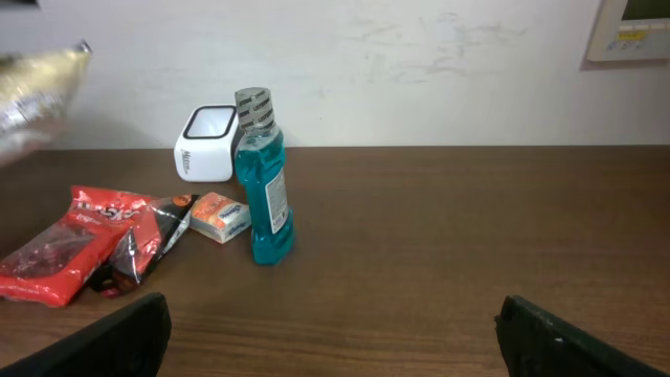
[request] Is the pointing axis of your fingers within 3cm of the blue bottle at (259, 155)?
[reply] nope
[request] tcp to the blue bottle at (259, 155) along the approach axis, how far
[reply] 20.9cm
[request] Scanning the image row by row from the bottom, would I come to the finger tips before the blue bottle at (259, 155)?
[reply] yep
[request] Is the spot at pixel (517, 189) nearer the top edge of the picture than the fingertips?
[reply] yep
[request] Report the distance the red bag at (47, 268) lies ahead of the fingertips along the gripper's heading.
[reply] 19.4cm
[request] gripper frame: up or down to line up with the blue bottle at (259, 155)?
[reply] down
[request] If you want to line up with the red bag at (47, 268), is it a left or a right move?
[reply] left
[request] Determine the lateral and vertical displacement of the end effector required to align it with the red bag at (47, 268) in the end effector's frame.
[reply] left by 28.1cm and down by 13.9cm
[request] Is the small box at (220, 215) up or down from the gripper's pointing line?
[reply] down
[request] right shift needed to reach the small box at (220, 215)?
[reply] nope
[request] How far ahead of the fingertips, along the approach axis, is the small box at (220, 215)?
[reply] 27.4cm
